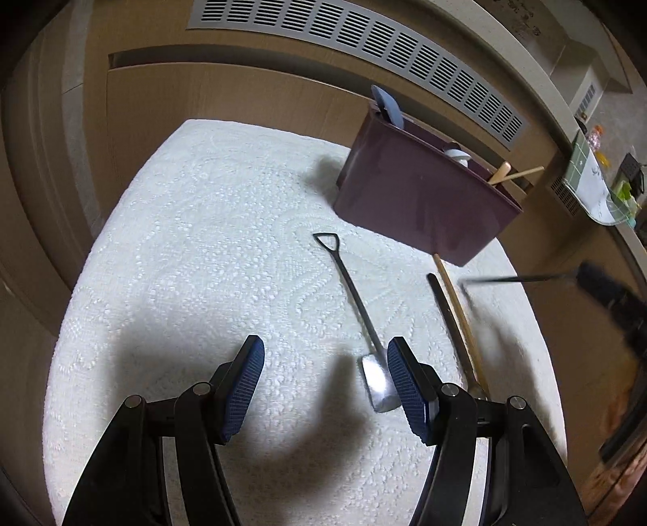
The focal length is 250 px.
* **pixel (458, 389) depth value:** 7.3 centimeters
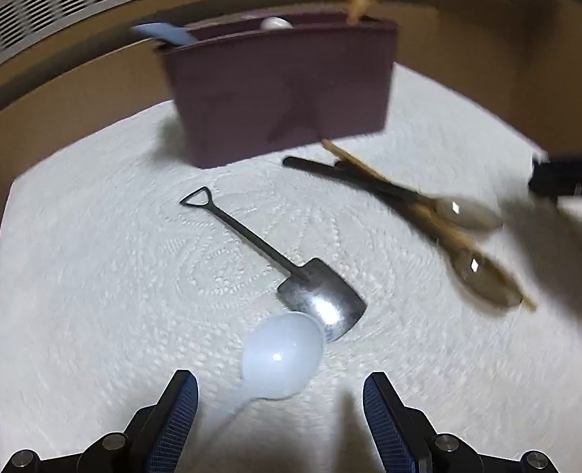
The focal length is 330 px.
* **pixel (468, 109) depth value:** 33.4 centimeters
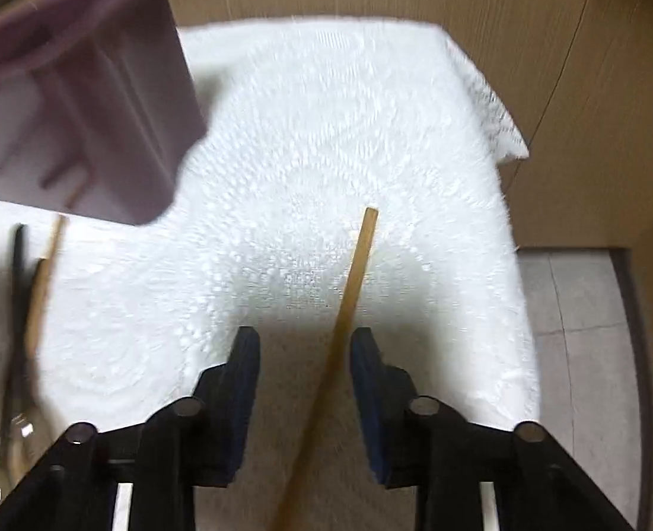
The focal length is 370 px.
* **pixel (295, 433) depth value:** 12.5 centimeters
